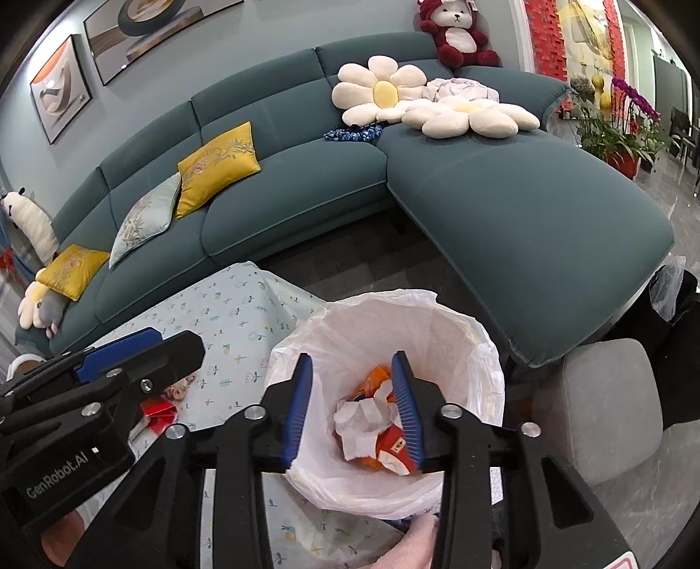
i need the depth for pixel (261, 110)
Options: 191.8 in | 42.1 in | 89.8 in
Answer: 42.1 in
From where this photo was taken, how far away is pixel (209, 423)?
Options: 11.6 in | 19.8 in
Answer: 11.6 in
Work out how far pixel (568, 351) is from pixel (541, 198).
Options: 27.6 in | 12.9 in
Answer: 12.9 in
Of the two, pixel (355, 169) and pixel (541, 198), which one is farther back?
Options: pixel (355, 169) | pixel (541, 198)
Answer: pixel (355, 169)
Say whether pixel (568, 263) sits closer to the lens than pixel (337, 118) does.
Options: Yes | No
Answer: Yes
